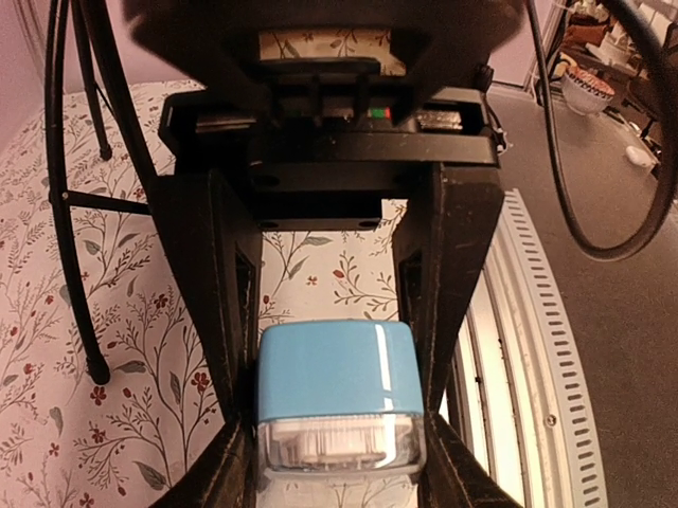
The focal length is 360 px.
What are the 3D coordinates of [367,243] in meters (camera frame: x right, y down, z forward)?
(0.031, -0.005, 0.357)

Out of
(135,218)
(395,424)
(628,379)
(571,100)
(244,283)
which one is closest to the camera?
(395,424)

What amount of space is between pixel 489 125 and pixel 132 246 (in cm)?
35.8

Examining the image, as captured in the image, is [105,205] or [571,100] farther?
[571,100]

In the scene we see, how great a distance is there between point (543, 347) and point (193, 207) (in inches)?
12.78

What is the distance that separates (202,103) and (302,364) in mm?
77

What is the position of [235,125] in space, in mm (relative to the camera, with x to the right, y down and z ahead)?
(-29, -36, 97)

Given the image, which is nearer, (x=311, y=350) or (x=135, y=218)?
(x=311, y=350)

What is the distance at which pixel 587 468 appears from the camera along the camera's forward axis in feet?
0.715

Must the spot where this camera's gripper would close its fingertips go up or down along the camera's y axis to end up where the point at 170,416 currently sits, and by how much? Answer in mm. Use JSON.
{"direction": "down", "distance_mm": 79}

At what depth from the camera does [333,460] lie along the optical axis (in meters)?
0.069

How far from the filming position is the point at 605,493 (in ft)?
0.661

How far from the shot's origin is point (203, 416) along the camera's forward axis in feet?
0.806

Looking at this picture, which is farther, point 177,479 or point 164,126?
point 177,479

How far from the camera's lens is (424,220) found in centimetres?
9.9

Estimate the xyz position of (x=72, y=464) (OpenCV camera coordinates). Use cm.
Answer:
(-21.5, 17.5, 20.3)

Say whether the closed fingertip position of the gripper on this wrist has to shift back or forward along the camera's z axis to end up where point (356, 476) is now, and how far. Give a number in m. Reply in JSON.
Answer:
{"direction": "back", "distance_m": 0.024}

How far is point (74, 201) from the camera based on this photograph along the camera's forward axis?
0.214 meters

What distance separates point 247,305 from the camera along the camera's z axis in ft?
0.388

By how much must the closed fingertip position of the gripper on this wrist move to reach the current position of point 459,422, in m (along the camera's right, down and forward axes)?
(0.097, 0.086, 0.158)

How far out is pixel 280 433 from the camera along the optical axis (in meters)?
0.072

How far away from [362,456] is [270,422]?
22mm

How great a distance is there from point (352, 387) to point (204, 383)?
0.746 ft

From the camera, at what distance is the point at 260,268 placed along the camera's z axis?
0.448 feet

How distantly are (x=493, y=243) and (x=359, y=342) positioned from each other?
0.325 m

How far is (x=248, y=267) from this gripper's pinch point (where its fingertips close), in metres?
0.062

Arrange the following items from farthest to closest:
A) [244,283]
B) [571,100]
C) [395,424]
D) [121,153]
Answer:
[571,100], [121,153], [244,283], [395,424]
